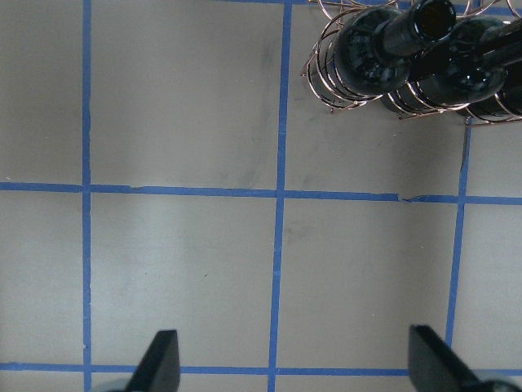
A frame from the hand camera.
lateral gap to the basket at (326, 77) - Right by 5.2 cm
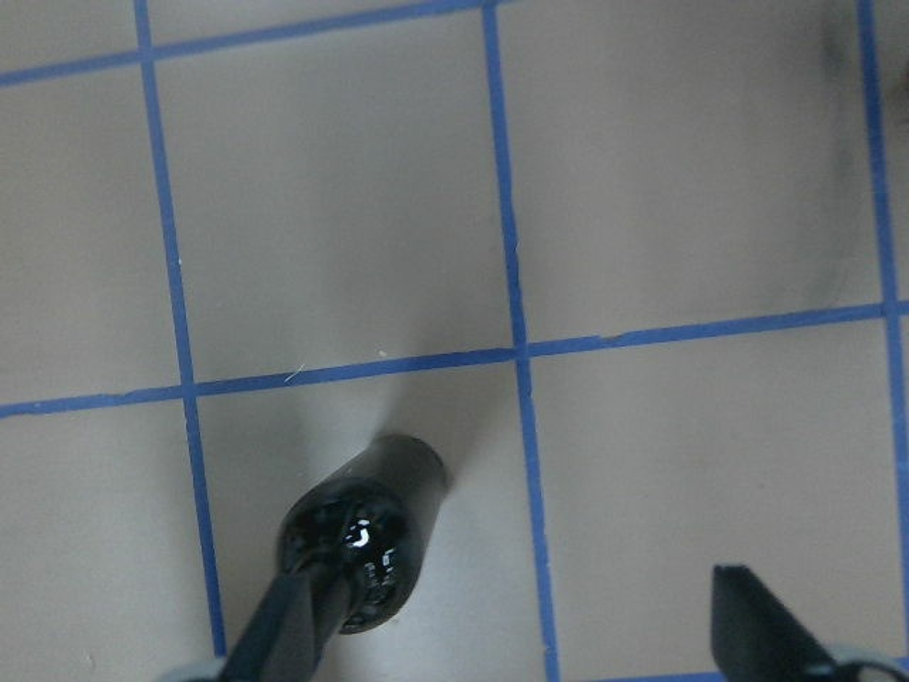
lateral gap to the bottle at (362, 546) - Left by 5.5 cm
